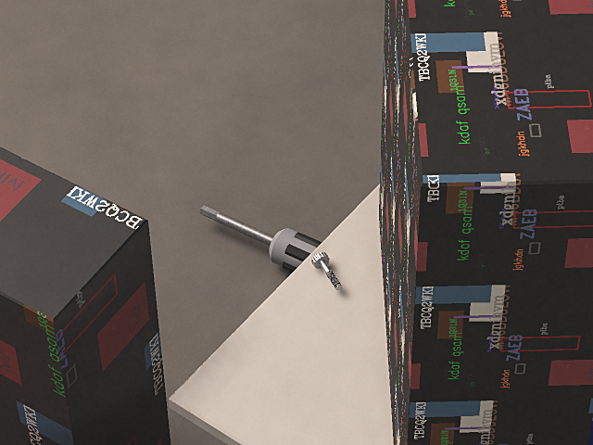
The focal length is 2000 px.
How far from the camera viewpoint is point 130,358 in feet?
2.74

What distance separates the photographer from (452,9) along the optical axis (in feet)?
2.09

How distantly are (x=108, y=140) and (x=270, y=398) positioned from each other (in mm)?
302

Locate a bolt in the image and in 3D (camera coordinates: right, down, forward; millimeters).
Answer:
[322, 263], at (11, 17, 831)

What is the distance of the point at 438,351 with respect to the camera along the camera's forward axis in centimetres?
64.6

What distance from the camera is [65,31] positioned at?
1112 mm

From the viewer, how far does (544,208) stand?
1.952ft

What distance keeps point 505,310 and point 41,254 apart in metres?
0.23

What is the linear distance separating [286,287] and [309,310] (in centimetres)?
1.5

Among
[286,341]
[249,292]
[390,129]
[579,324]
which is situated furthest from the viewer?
[249,292]

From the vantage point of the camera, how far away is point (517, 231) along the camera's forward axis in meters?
0.60

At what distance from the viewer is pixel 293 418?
2.576 ft

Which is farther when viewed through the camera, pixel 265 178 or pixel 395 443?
pixel 265 178

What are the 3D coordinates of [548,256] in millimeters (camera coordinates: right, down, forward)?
(77, 10, 612)

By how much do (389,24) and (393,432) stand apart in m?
0.16

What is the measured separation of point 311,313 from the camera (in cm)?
82.0

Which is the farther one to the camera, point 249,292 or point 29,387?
point 249,292

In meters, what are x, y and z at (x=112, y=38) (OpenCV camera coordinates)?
(-0.102, -0.102, 1.109)
